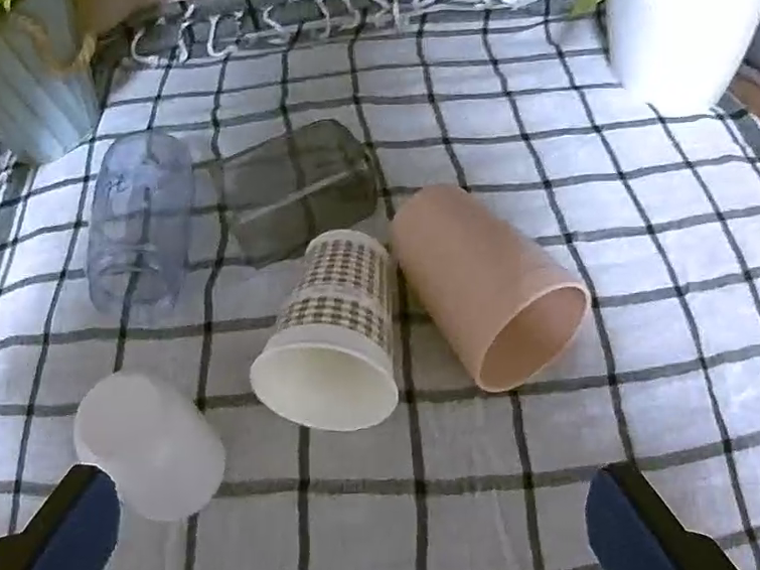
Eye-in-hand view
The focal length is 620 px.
Question: Exchanging the paper cup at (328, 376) with the white planter, does the white planter travel toward the image's left or right side?
[a] right
[b] left
Answer: b

Question: A scan reads the image's pixels row by row starting from the bottom. Which does it reach first, the paper cup or the white planter?
[a] the white planter
[b] the paper cup
Answer: b

Question: If a sheet slid horizontally across the camera's lens and covered the paper cup before the white planter, which side did it come in from, left or right?
[a] right
[b] left
Answer: b

Question: In a y-up frame laid over the photo, is the y component of the offset vector from the white planter toward the paper cup negative or positive?
[a] negative
[b] positive
Answer: a

